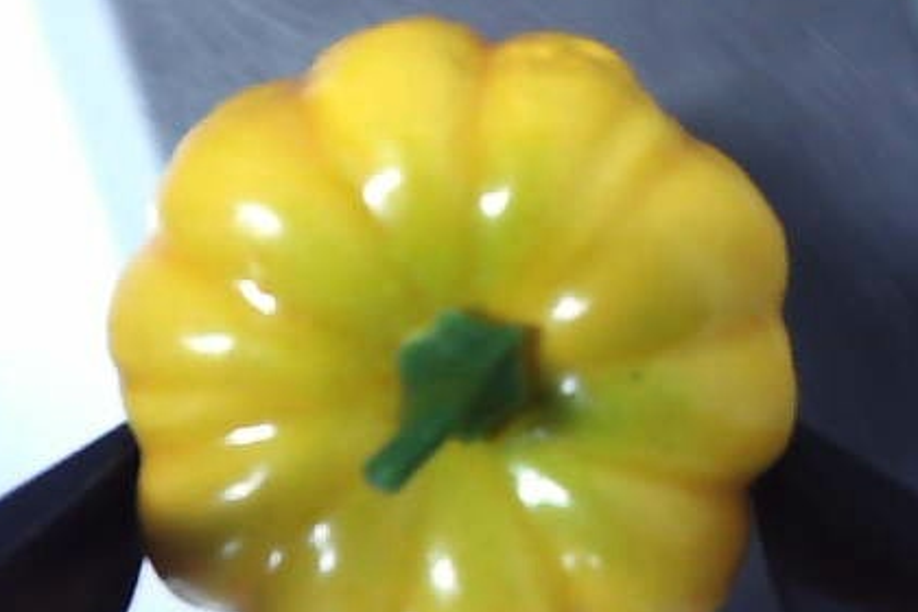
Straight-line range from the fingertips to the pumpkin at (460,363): 3 cm.
